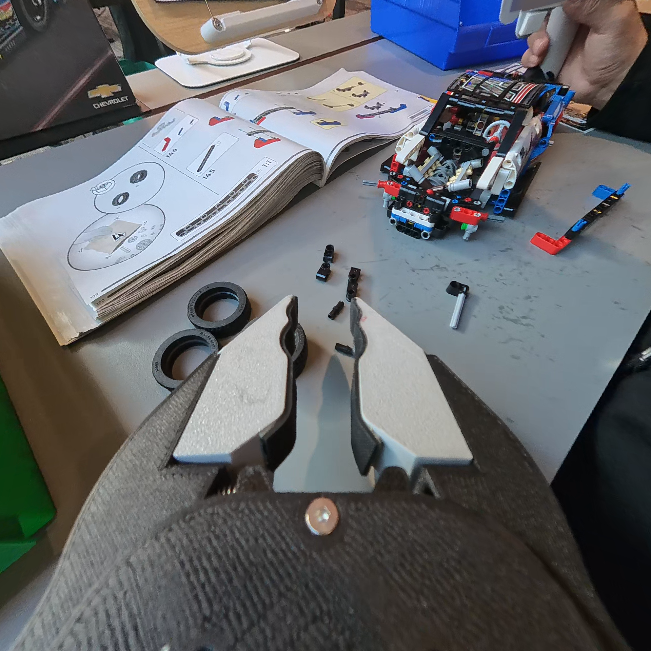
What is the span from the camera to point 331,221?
262 millimetres

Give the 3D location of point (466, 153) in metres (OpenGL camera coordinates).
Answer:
(0.125, 0.152, -0.241)

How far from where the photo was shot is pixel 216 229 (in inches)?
8.72

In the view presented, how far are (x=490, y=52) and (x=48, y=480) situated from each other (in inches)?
29.46

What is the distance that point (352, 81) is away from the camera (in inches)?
16.97

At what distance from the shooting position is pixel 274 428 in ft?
0.228

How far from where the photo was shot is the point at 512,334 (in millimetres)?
195

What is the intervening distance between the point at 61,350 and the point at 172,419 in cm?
19.0

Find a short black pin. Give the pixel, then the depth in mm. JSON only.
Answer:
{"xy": [335, 310], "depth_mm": 202}

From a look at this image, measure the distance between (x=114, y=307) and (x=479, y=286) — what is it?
273 mm

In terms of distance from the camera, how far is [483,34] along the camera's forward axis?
42.1 centimetres

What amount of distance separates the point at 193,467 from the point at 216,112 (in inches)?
14.31

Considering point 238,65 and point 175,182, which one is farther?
point 238,65

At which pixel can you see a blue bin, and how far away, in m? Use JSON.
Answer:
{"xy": [440, 32], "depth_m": 0.433}

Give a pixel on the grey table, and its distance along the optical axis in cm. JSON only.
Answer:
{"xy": [528, 317], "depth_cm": 20.2}

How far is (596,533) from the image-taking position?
0.144m

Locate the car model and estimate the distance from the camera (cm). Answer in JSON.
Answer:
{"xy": [468, 155], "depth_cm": 24.2}

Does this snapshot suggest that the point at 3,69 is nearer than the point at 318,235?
No

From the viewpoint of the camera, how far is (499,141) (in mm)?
242

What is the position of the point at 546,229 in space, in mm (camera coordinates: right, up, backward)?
(203, 88, -251)
